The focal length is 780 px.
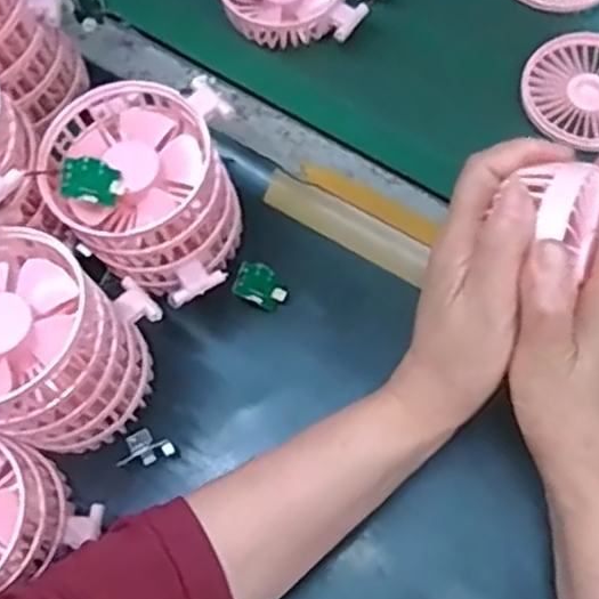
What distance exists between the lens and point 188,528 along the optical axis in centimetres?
37.2

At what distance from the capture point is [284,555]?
378mm

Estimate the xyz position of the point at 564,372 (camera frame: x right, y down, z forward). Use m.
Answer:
(0.119, 0.033, 0.342)

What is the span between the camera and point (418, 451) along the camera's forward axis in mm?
374

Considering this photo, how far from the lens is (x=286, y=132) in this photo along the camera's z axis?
0.53 meters

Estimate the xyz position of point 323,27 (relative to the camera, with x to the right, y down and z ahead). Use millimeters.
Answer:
(19, -189, 550)

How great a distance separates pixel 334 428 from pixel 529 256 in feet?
0.41

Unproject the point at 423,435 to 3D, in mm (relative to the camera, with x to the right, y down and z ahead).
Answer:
(60, 65, 366)

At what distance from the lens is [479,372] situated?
1.151 feet

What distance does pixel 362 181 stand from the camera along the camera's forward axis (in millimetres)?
510

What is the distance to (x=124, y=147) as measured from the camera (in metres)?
0.43

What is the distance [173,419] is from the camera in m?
0.47

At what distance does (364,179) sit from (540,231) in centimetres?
18.7

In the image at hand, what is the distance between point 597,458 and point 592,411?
0.02m

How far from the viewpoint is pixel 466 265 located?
35.6cm
